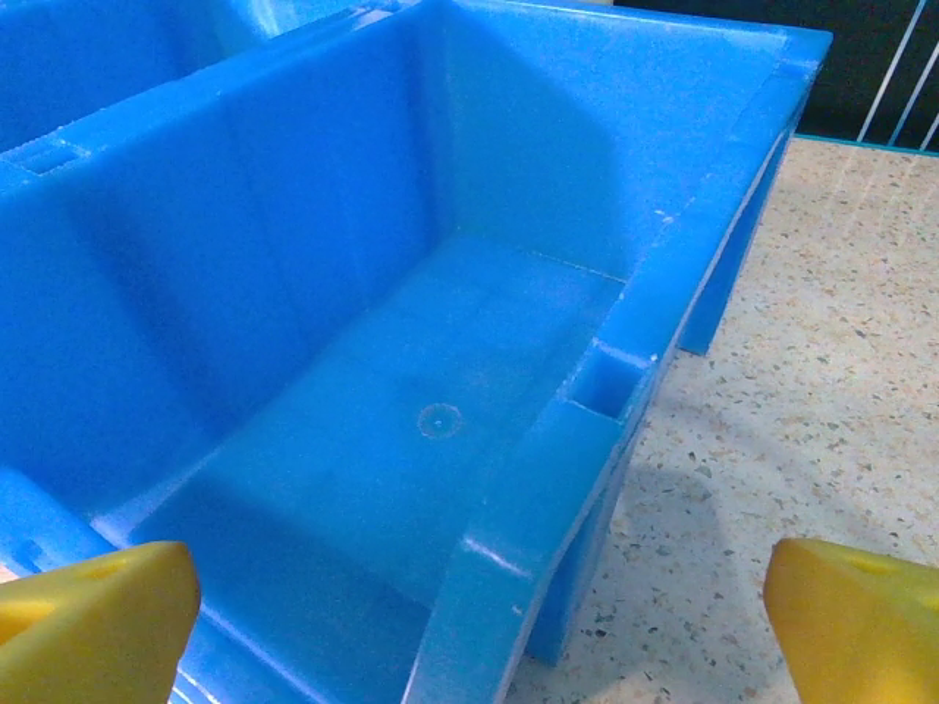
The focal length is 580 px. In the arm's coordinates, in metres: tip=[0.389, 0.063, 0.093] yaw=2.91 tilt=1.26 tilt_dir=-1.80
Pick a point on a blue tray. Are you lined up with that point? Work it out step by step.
Blue tray: pixel (354, 292)
Going straight down, the gripper lands at: (480, 571)
Error right in the image ~ -0.051 m
Error up in the image ~ 0.150 m
Image right, in the arm's axes = (cos(yaw), sin(yaw)) = (cos(2.91), sin(2.91)) = (-0.973, 0.230)
Image up, in the arm's axes = (-sin(yaw), cos(yaw)) = (-0.230, -0.973)
Move = error right * image right + error up * image up = -0.051 * (-0.973, 0.230) + 0.150 * (-0.230, -0.973) = (0.015, -0.158) m
Target = tip + move = (0.389, 0.063) + (0.015, -0.158) = (0.404, -0.095) m
Length of the move = sqrt(0.015**2 + (-0.158)**2) = 0.159 m
Lined up (within 0.02 m)? 0.159 >= 0.02, so no
